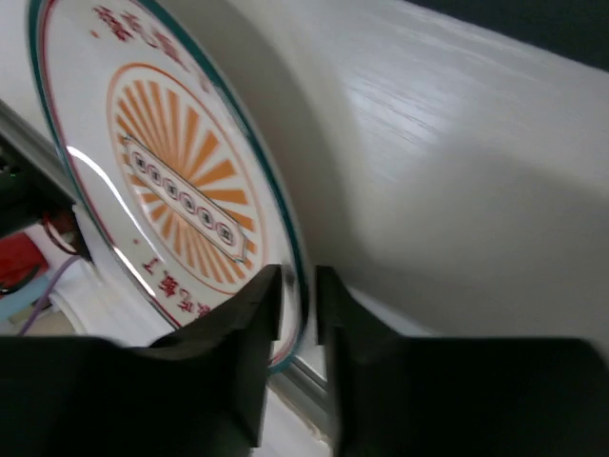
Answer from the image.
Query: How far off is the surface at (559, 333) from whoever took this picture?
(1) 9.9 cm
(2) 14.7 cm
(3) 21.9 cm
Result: (1) 9.9 cm
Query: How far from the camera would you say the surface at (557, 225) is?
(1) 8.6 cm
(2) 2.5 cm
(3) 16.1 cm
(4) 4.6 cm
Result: (1) 8.6 cm
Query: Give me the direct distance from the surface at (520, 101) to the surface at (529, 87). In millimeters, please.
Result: 3 mm
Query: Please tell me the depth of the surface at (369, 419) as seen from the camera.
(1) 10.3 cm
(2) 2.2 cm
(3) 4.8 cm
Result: (3) 4.8 cm
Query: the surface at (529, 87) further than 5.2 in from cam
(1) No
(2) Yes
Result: (1) No
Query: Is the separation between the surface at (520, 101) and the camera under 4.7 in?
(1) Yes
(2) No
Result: (1) Yes
